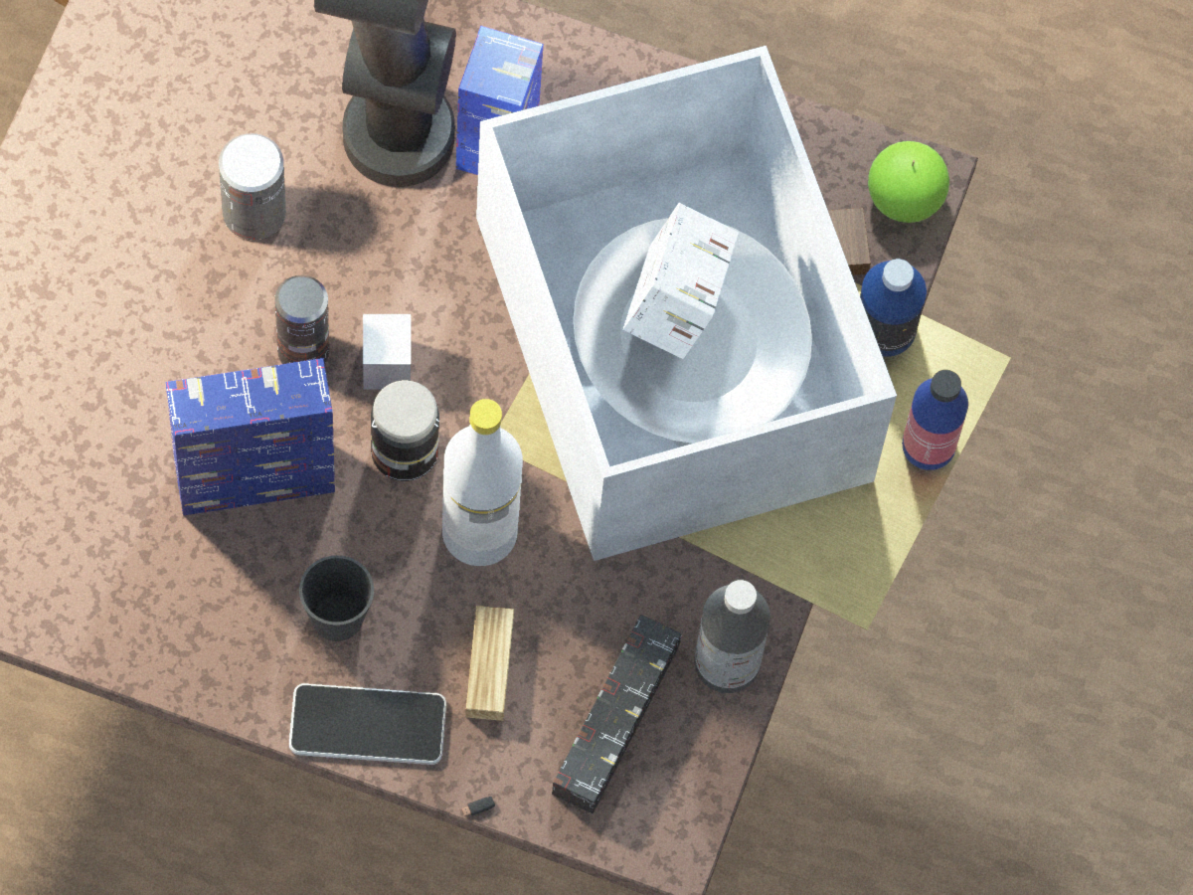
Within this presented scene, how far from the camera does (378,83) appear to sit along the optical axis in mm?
4573

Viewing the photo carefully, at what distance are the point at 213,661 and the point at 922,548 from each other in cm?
126.3

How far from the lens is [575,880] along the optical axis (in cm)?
534.3

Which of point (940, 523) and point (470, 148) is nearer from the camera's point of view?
point (470, 148)

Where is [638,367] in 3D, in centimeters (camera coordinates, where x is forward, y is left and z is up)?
(455.2, -4.2, 8.0)

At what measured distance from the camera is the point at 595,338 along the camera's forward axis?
14.901ft

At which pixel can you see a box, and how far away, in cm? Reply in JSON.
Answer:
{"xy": [616, 714], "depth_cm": 449.0}

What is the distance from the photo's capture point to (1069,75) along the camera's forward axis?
5785mm

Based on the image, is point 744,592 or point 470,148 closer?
point 744,592

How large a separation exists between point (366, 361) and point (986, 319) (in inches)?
50.16

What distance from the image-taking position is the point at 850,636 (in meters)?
5.477

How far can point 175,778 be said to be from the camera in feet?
17.622

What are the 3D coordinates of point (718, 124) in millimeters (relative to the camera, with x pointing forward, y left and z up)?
(4692, -125, 332)

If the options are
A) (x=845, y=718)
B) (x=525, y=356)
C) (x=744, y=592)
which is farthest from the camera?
(x=845, y=718)

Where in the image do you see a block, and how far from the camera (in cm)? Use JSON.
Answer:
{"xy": [489, 663], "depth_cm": 451.8}

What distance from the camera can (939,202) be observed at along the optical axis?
471.2cm

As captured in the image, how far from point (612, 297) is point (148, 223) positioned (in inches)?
20.05

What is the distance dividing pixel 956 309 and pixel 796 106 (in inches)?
35.50

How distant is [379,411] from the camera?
4.524 meters
